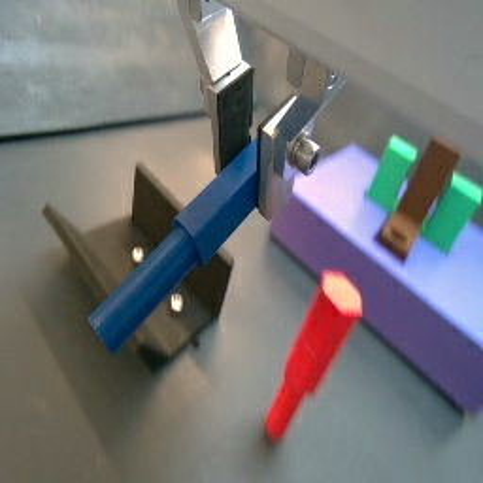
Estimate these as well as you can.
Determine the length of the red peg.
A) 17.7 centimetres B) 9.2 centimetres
B
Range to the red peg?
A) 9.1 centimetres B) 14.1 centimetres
B
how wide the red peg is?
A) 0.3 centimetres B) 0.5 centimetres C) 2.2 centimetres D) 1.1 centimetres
C
